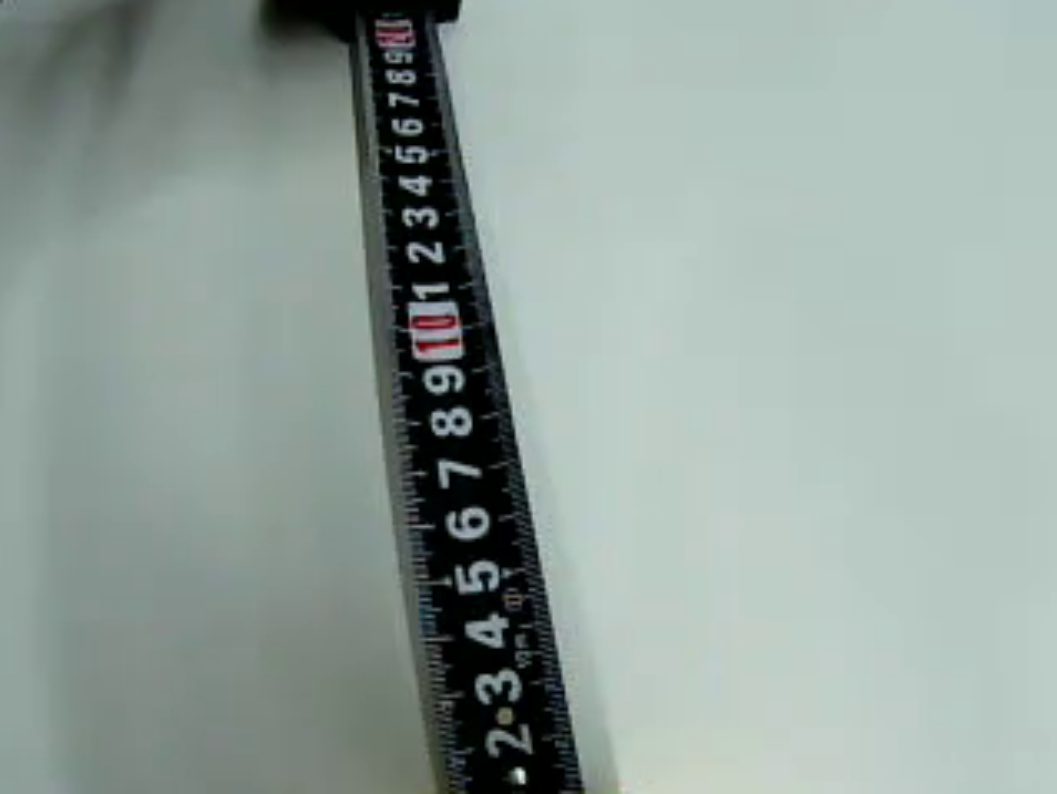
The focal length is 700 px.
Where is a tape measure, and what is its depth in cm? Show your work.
Position in the image: (470, 556)
Endpoints: (390, 449), (514, 426)
Apparent size = √((514 − 390)² + (449 − 426)²) = 126 px
True size ≈ 2.2 cm
Depth = focal length × true size / apparent size = 700 × 2.2 / 126 = 12.2 cm
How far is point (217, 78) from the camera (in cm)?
17.4
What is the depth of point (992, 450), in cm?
14.1
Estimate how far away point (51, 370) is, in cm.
15.1
